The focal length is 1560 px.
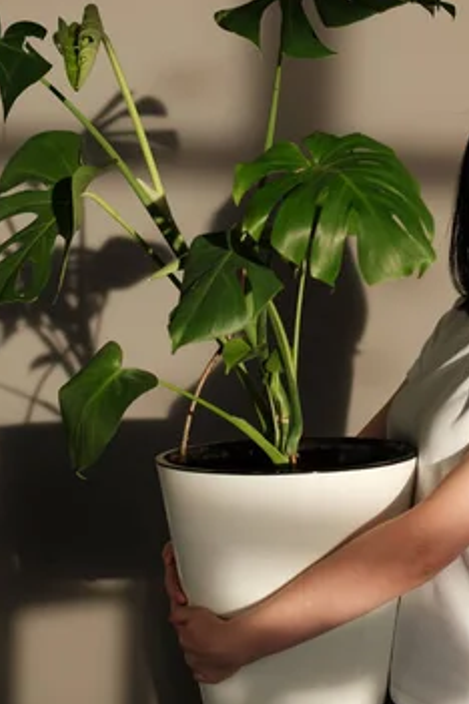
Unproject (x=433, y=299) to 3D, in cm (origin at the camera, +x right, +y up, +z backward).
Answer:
(31, 8, -240)

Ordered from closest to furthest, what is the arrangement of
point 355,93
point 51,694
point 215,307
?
point 215,307, point 355,93, point 51,694

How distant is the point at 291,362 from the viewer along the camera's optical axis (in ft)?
6.32

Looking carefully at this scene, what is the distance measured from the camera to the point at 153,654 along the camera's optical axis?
8.96ft

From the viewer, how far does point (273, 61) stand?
2.52m

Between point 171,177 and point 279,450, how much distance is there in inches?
31.9

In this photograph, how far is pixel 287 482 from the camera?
5.74 ft

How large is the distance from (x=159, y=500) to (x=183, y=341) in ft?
3.65

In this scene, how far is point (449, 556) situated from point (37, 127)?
1.35 metres

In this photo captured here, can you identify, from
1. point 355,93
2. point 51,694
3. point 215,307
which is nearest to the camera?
point 215,307

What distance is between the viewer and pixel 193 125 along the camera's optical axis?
259 cm

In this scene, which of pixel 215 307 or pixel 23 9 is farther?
pixel 23 9

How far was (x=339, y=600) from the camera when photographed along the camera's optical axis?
69.3 inches

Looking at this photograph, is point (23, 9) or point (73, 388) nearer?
point (73, 388)

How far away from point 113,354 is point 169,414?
79cm

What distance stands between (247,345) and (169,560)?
0.31 meters

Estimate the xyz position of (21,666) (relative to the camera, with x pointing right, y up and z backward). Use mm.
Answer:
(-390, -574, -2894)

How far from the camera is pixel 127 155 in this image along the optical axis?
8.73 ft

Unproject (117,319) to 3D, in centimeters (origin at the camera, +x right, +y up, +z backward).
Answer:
(-20, 6, -271)

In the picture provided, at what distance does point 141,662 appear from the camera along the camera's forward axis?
2.74 meters

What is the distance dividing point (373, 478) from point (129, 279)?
1.01 metres

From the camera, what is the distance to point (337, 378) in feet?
8.15
